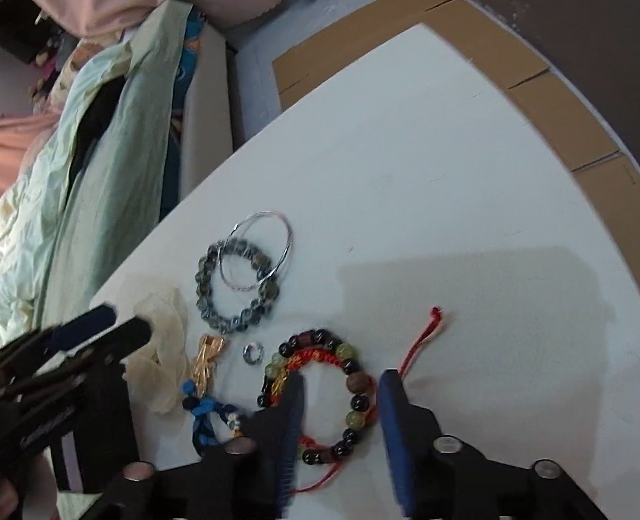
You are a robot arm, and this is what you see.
(1) How far off is the spot at pixel (536, 472) from the spot at pixel (74, 244)? I need it in cm. Roughly is fine. Return JSON.
Solution: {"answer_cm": 63}
(2) Need to know how much deeper the spot at pixel (466, 33) is than the spot at pixel (234, 268). I need it in cm. Roughly is fine. Return JSON.
Solution: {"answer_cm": 48}
(3) What is the direct line distance between the spot at pixel (153, 233) and the spot at pixel (234, 268)? I need it in cm. Roughly is fine. Return JSON.
Solution: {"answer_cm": 13}
(4) Check: the spot at pixel (153, 233) nearer than 22 centimetres to camera? Return JSON.
Solution: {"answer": false}
(5) Which sits in front relative to the camera, the spot at pixel (536, 472) or the spot at pixel (568, 65)? Return JSON.
Solution: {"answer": "spot at pixel (536, 472)"}
(6) Please determine whether the spot at pixel (74, 244) is closer to the camera than the spot at pixel (86, 337). Return JSON.
Solution: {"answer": false}
